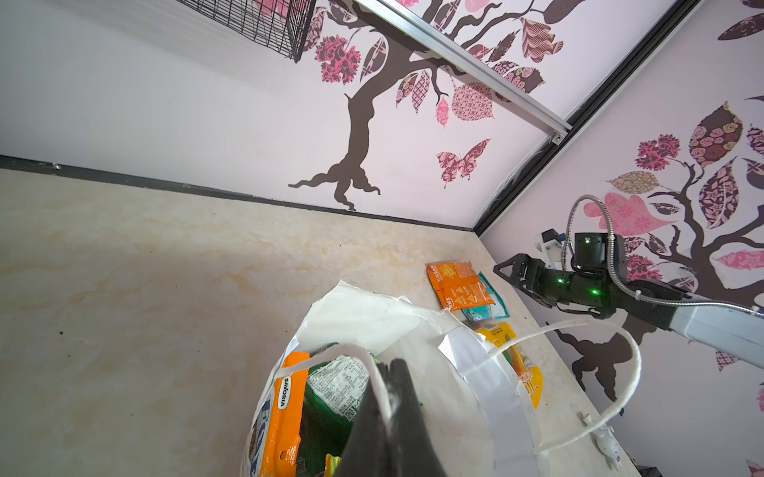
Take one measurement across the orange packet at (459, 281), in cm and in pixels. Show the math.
True size: about 12.2 cm
Edges: (456, 262), (464, 308)
Size in pixels = sqrt((464 - 456)^2 + (308 - 262)^2) = 47 px
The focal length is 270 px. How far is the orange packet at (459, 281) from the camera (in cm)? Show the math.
Depth = focal length * true size / size in pixels = 270 * 12.2 / 47 = 70.1 cm
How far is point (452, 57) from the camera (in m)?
0.532
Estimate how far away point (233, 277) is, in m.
0.445
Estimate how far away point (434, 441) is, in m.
0.279
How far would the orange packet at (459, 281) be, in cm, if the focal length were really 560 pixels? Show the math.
Depth = focal length * true size / size in pixels = 560 * 12.2 / 47 = 145.4 cm
